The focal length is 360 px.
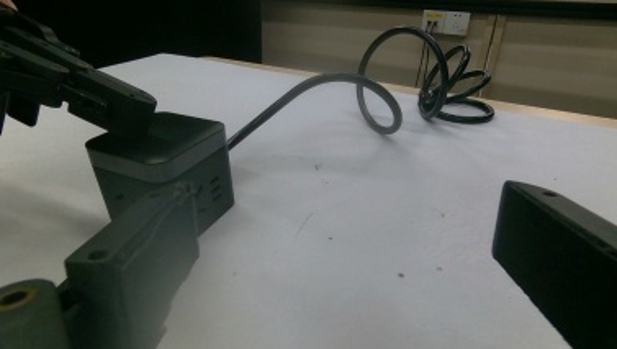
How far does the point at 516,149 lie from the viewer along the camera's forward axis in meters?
0.306

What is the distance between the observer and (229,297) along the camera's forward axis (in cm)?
17.3

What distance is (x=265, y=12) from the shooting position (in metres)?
1.634

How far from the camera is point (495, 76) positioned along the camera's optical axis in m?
1.348

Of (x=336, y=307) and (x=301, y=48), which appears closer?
(x=336, y=307)

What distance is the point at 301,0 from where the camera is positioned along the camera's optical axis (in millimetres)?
1526

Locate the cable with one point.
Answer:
(360, 84)

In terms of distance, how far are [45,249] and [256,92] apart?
297mm

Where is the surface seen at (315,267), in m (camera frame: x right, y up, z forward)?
(0.004, -0.050, 0.189)

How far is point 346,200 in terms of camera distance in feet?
0.797

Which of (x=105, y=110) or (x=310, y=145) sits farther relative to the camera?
(x=310, y=145)

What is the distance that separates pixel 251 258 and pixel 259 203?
0.168ft

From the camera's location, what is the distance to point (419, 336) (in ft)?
0.501

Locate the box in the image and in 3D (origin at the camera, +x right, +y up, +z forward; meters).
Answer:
[171,167], at (-0.069, 0.003, 0.178)

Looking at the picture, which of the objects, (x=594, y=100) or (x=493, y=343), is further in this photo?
(x=594, y=100)

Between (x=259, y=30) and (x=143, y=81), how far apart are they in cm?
109.3

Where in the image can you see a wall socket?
(445, 22)

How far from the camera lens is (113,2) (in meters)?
0.940

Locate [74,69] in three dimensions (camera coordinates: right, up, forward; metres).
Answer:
(-0.117, 0.052, 0.178)

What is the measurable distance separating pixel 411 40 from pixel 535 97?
51.4 centimetres
